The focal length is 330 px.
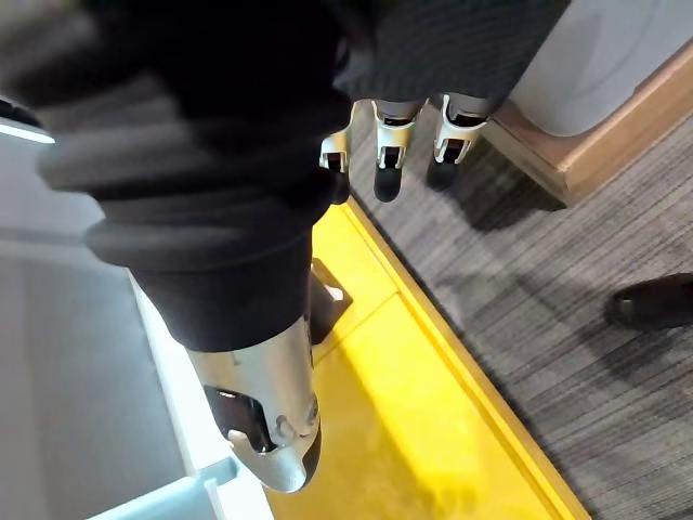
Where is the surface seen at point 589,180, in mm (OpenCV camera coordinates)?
(350, -127, 457)

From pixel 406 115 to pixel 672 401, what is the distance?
1.890ft

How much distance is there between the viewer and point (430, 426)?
1.389 feet

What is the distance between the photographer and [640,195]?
1.561 feet

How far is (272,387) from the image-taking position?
6.8 centimetres

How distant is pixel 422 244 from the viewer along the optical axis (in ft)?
2.207

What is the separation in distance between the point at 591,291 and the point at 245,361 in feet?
1.975

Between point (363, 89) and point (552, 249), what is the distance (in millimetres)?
584

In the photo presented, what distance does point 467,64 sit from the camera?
6.8cm

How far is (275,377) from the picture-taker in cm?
6.8

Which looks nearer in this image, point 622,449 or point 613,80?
point 613,80

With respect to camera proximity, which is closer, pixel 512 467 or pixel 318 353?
pixel 512 467

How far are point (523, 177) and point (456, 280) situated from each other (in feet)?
0.694

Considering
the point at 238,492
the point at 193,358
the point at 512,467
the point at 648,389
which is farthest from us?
the point at 238,492

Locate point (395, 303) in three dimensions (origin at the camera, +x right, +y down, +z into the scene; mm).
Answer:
(81, 45, 461)

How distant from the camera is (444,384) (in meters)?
0.416

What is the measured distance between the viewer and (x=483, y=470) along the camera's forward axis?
15.19 inches

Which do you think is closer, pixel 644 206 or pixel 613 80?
pixel 613 80

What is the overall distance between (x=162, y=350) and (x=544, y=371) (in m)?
0.950

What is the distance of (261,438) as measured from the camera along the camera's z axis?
72mm

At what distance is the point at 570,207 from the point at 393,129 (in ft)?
1.639

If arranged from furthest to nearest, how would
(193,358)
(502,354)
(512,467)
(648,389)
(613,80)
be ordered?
(502,354), (648,389), (512,467), (613,80), (193,358)

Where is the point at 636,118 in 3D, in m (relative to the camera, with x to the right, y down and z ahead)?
(0.343, -0.177, 0.374)
